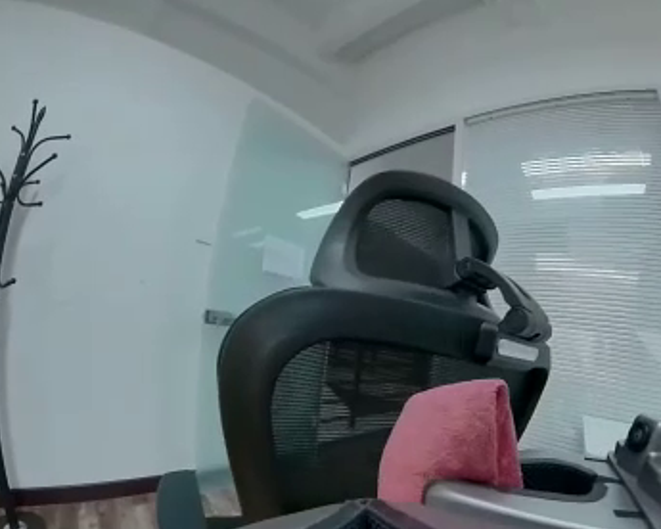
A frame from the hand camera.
| point [158, 242] distance from lens (m) | 1.4 |
| measured distance point [158, 242] to point [543, 474] (m) | 1.7 |
| depth at point [543, 474] (m) | 0.1 |
| range to point [292, 229] (m) | 2.0 |
| range to point [550, 296] (m) | 1.1 |
| point [253, 275]–point [288, 117] distance (m) | 1.2 |
| sensor-to-point [288, 117] distance (m) | 2.1 |
| point [253, 275] z-depth (m) | 1.7 |
